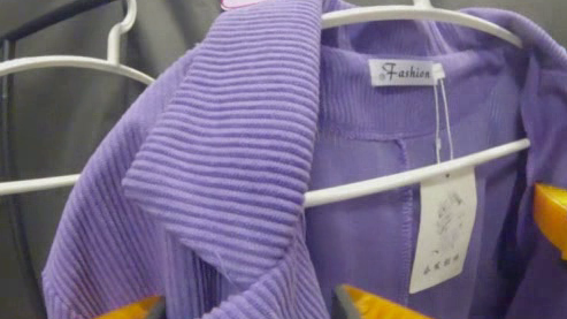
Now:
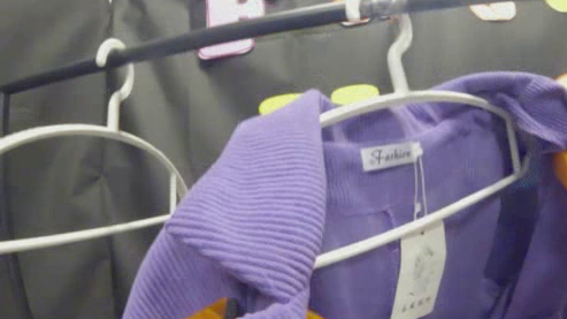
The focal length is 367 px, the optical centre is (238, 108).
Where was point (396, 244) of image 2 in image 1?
[414, 189]
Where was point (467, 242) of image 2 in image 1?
[503, 188]
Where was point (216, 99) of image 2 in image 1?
hidden
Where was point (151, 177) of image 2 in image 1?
hidden
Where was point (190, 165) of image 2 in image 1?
hidden
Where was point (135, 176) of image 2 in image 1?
hidden
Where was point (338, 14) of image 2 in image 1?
out of view
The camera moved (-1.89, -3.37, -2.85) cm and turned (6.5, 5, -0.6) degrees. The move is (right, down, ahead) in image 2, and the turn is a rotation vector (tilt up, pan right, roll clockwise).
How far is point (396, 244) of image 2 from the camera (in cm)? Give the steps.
Match in image 1: (414, 189)
Lens distortion: too large to triangulate
Estimated depth ≈ 21.5 cm
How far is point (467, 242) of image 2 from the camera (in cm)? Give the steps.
Match in image 1: (503, 188)
Lens distortion: too large to triangulate
Estimated depth ≈ 23.3 cm
